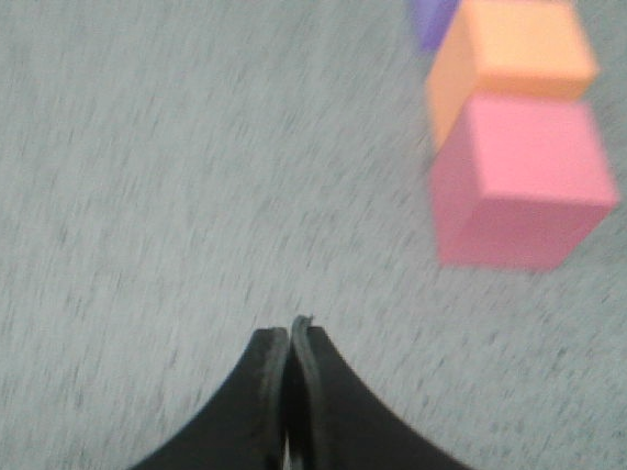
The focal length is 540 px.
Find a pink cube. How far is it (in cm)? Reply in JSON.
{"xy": [522, 181], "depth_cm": 23.7}
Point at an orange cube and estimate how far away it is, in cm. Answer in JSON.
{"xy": [504, 46], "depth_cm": 28.0}
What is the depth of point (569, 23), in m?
0.29
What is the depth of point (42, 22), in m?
0.36
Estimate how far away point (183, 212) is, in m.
0.28
